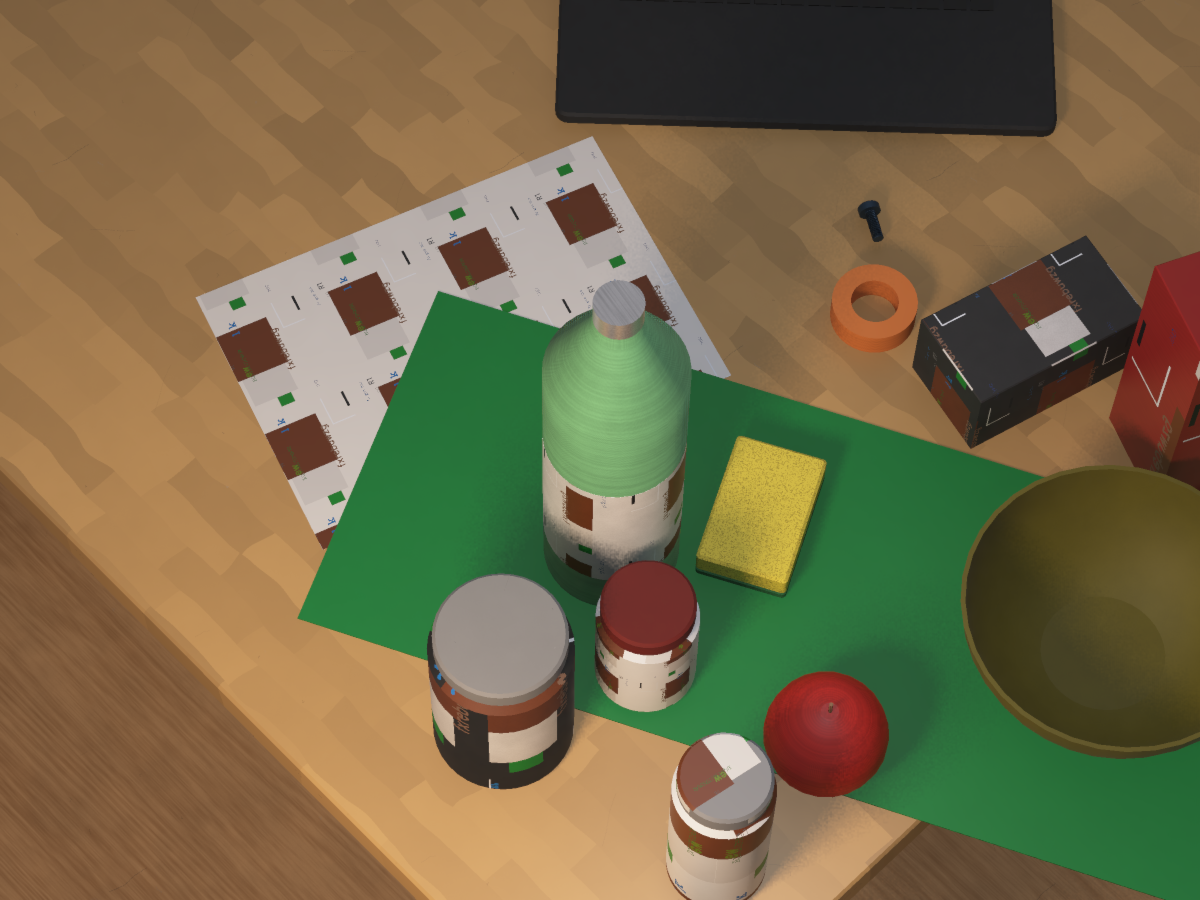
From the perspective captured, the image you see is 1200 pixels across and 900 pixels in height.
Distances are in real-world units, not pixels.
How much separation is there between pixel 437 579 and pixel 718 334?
26.0 cm

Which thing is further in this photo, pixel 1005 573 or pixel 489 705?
pixel 1005 573

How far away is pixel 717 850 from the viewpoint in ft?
6.53

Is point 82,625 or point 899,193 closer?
point 899,193

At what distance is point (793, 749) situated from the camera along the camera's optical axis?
2.07m

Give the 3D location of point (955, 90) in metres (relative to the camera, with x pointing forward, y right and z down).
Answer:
(2.354, 0.246, -0.249)

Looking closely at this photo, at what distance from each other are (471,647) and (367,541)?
211 millimetres

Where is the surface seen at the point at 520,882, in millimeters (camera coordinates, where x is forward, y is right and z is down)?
(2091, -49, 266)

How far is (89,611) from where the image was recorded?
2947mm

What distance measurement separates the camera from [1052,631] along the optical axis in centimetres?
216.9

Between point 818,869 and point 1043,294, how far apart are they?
41.0 centimetres

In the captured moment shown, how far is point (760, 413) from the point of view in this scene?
2.25m

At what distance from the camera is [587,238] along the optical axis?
2.31 m

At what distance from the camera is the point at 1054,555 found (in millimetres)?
2178

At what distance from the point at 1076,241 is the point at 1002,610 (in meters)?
0.26

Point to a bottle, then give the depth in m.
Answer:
[613, 441], 1.978 m

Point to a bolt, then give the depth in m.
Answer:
[871, 218], 2.306 m

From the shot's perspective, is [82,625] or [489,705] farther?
[82,625]

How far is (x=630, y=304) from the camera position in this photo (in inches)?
75.73
